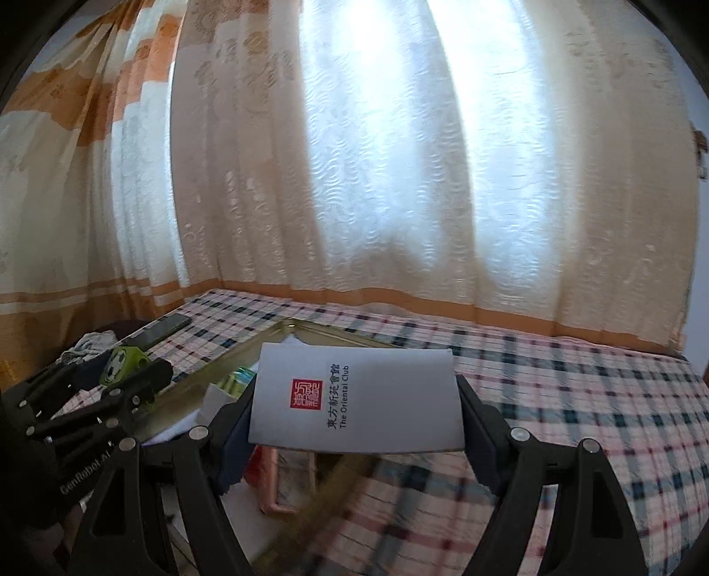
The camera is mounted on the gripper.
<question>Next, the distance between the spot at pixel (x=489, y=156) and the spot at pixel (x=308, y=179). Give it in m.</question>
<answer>0.30 metres</answer>
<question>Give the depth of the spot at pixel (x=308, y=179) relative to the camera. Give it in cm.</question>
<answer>43 centimetres</answer>
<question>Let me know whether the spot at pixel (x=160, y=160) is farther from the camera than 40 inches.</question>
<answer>no</answer>
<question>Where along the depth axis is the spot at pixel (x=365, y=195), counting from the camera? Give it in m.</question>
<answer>0.45 metres</answer>
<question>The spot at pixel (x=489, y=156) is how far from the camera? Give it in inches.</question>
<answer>13 inches</answer>
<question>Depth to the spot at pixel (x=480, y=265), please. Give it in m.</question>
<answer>0.40 metres</answer>
